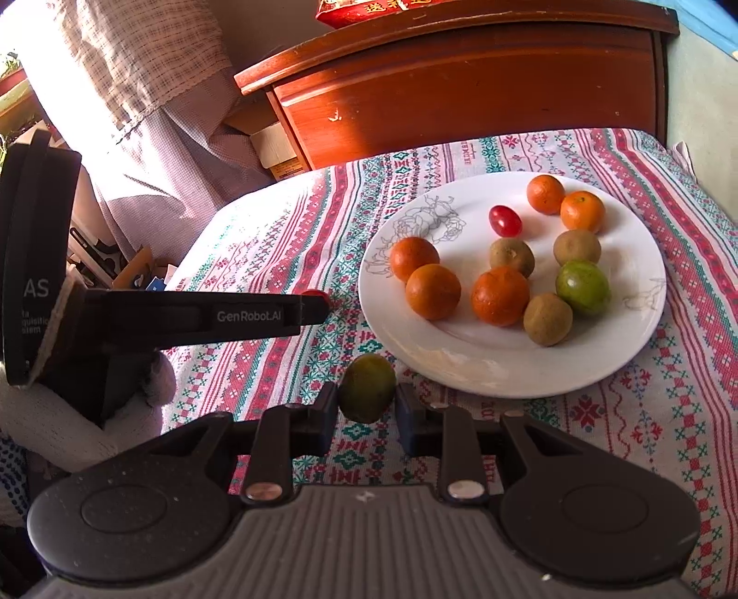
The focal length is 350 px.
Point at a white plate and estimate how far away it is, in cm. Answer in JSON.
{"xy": [467, 354], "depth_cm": 16.9}
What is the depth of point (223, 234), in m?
0.390
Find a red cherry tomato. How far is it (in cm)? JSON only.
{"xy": [506, 221], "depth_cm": 21.2}
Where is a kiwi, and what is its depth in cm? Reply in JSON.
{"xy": [513, 252], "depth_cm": 18.0}
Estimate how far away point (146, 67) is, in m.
0.364
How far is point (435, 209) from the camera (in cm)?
26.0
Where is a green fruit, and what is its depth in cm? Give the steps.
Position in the image: (367, 385)
Opposite edges: (354, 421), (380, 355)
Span in pixels = sqrt((380 - 354)**2 + (421 - 355)**2) = 71 px
Real span ~ 2.9 cm
Distance from the camera = focal length * real span / span in pixels = 350 * 2.9 / 71 = 14.3 cm
